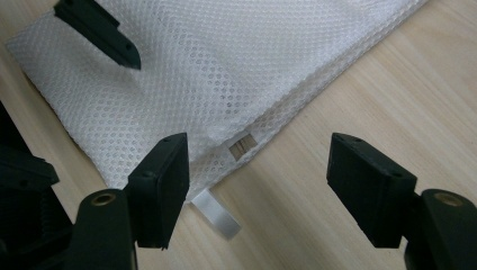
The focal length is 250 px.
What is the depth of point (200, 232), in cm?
13.8
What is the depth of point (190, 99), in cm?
14.3
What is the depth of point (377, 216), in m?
0.069
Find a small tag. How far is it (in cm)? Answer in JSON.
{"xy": [217, 214], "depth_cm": 14.0}
